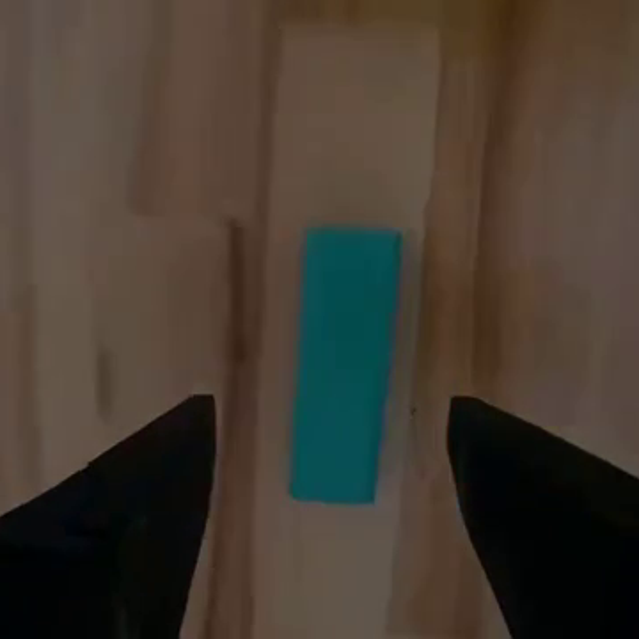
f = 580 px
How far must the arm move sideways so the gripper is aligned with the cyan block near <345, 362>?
0.7 centimeters right.
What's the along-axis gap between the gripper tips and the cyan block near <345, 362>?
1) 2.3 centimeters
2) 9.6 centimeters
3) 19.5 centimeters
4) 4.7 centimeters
4) 4.7 centimeters
